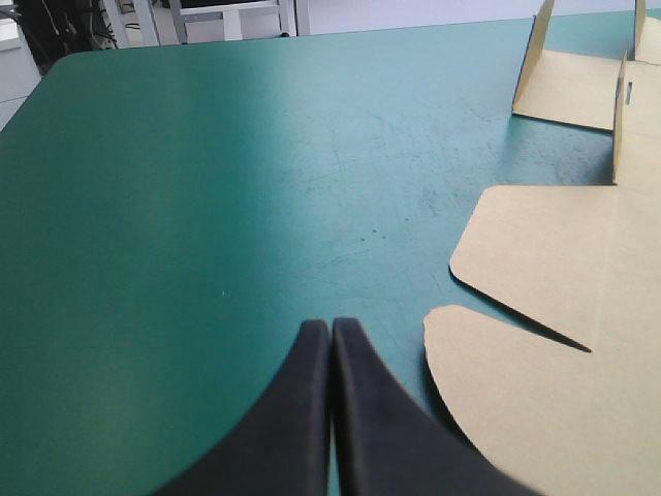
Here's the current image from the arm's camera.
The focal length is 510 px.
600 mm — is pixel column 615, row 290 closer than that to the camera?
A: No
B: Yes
B: Yes
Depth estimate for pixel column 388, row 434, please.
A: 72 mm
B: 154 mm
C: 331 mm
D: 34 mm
A: 72 mm
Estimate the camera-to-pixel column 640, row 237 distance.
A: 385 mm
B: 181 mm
A: 385 mm
